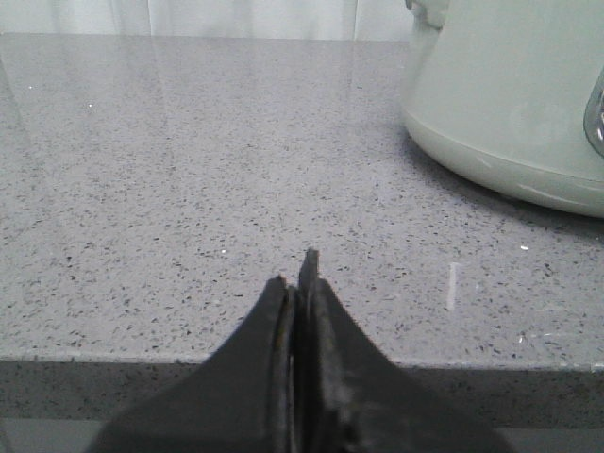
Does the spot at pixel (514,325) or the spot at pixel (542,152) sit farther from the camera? spot at pixel (542,152)
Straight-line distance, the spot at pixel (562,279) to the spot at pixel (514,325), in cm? 4.7
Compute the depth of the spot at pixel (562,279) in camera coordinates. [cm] 22.5
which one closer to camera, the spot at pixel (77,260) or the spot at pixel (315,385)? spot at pixel (315,385)
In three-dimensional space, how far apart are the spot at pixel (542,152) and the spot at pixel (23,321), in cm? 25.9
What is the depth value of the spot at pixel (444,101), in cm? 27.8
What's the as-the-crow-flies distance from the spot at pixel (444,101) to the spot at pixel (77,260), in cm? 22.1
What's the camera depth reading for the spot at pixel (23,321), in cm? 19.6
